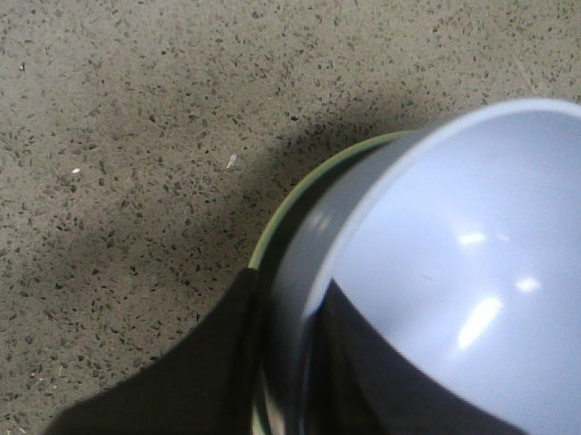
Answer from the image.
### distance camera pixel [32, 171]
177 millimetres

### Estimate how far from the lens pixel [393, 263] is.
168 millimetres

### Estimate how far from the lens pixel [106, 23] is.
189 millimetres

### how much further is pixel [172, 32] than pixel [313, 370] from the cam
94 millimetres

### I need to know which is nearer the camera, pixel [419, 168] or pixel [185, 155].
pixel [419, 168]

